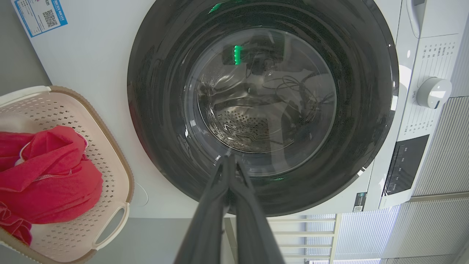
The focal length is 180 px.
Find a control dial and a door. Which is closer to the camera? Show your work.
Control dial: at (434, 91), depth ≈ 28.1 cm
Door: at (154, 109), depth ≈ 33.1 cm
Compare the depths: 28.1 < 33.1
Answer: control dial
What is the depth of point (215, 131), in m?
0.403
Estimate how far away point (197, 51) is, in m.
0.302
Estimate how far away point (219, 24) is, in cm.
27.6
